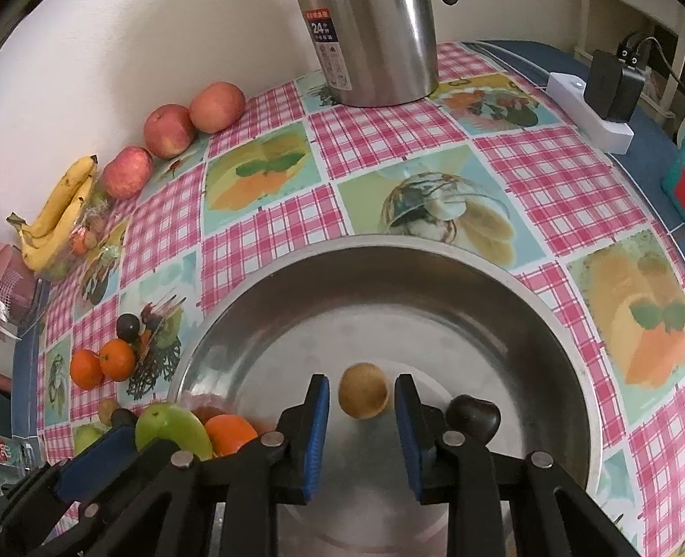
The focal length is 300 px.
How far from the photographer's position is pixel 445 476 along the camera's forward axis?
61 mm

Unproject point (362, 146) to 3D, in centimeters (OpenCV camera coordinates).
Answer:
(1.6, -11.5, 24.0)

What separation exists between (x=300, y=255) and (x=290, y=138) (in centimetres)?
17.3

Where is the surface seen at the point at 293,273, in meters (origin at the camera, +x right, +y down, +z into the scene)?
(-0.027, -0.003, 0.165)

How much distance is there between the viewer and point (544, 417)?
111 millimetres

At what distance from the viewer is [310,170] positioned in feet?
0.793

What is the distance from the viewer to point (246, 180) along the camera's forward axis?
259mm

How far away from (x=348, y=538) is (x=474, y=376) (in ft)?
0.380

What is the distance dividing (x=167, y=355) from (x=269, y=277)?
0.398ft

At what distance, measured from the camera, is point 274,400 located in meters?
0.163

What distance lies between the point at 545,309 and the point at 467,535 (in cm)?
11.2

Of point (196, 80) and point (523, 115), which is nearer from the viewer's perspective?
point (523, 115)

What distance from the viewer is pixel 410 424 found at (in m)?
0.082

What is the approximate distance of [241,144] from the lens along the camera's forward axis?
29.6 cm

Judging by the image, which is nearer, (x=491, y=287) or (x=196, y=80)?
(x=491, y=287)

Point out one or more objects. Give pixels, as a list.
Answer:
- small brown fruit (363, 390)

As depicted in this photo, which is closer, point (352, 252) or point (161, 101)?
point (352, 252)

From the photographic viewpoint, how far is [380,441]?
0.455 feet
